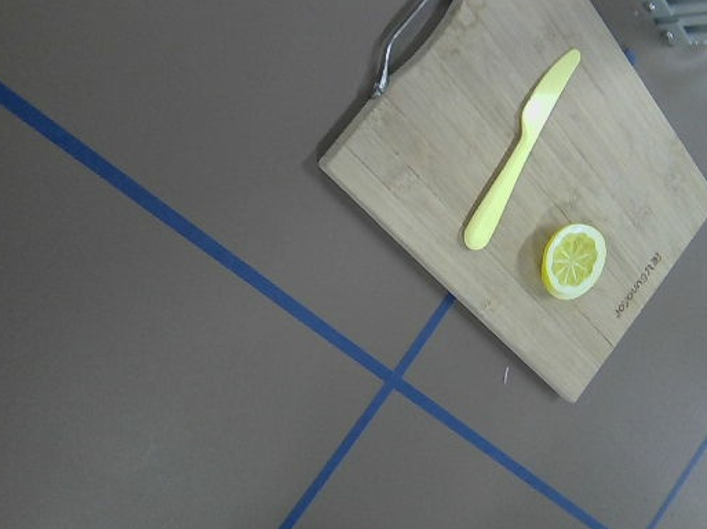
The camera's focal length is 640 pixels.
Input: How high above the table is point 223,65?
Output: 0.0 in
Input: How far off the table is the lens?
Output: 16.3 in
